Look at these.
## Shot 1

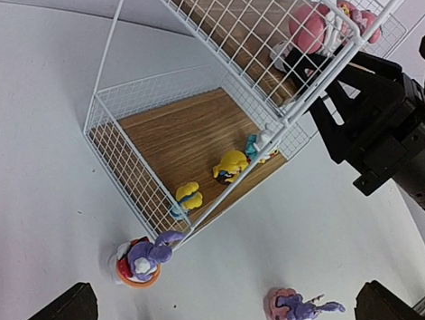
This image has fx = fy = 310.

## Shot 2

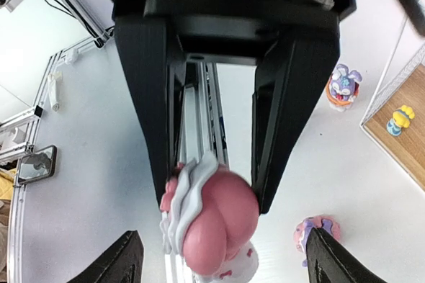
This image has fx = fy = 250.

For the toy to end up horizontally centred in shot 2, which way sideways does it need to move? left
